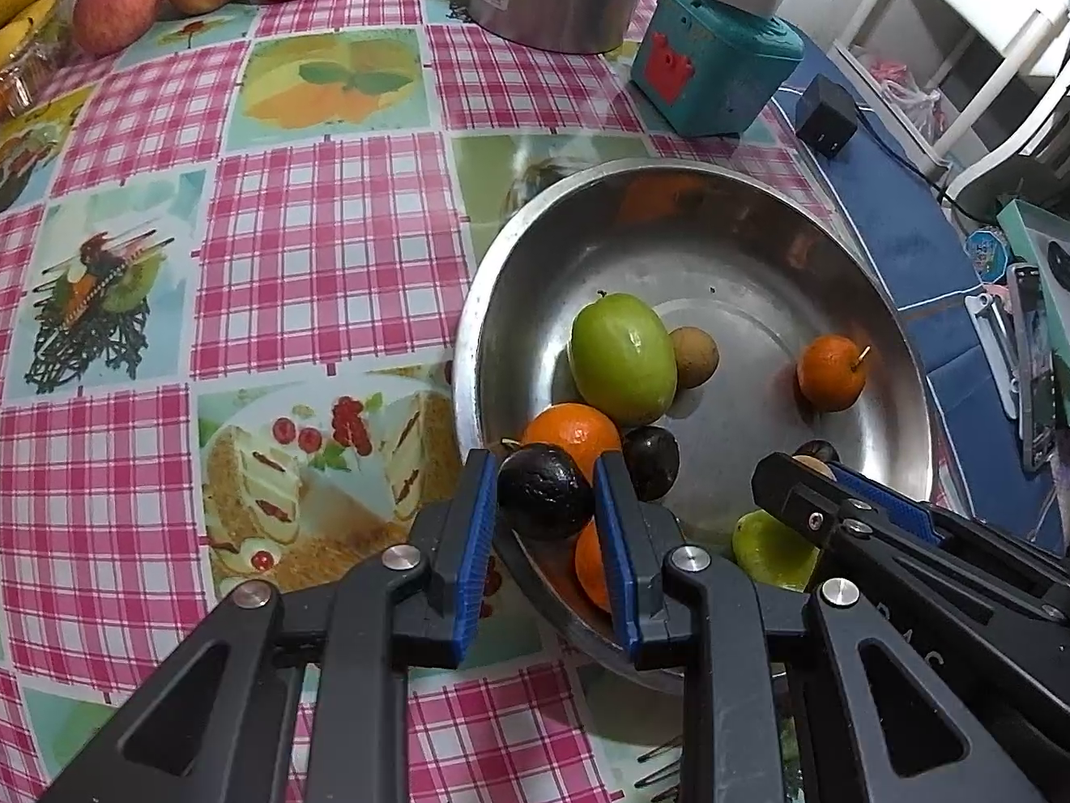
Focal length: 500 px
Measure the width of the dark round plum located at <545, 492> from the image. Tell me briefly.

Around 0.7 inches across.

